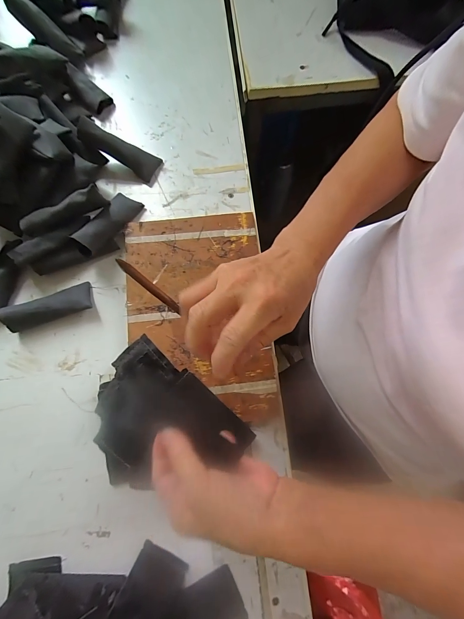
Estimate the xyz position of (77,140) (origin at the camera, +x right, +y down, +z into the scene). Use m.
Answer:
(-0.211, -0.229, 0.382)

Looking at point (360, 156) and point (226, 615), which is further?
point (226, 615)

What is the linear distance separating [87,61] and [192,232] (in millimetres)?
343

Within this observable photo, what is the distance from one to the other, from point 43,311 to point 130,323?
10.5cm

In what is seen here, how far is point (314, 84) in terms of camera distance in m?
0.445

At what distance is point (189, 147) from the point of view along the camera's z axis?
42.1cm

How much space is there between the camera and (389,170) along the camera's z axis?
270mm

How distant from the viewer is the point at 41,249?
35.0 cm

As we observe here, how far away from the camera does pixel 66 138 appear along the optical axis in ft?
1.217

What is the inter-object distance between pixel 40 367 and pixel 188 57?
1.730ft

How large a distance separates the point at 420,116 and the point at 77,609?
57.1cm

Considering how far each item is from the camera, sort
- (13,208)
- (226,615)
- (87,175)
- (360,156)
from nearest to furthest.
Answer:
1. (360,156)
2. (226,615)
3. (13,208)
4. (87,175)

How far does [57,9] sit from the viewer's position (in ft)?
1.400

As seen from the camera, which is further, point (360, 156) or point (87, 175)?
point (87, 175)

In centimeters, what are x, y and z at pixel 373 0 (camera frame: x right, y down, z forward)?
(22.2, -48.7, 44.1)

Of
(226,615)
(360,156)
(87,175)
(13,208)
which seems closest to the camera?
(360,156)

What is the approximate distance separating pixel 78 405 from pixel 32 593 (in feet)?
0.624

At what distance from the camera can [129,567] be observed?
304 millimetres

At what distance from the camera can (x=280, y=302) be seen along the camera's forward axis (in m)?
0.196

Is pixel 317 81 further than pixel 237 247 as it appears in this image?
Yes

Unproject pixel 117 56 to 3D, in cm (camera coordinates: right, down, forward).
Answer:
(-18.5, -40.8, 45.3)

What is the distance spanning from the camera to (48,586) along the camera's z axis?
30.0 centimetres

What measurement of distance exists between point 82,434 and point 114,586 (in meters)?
0.158
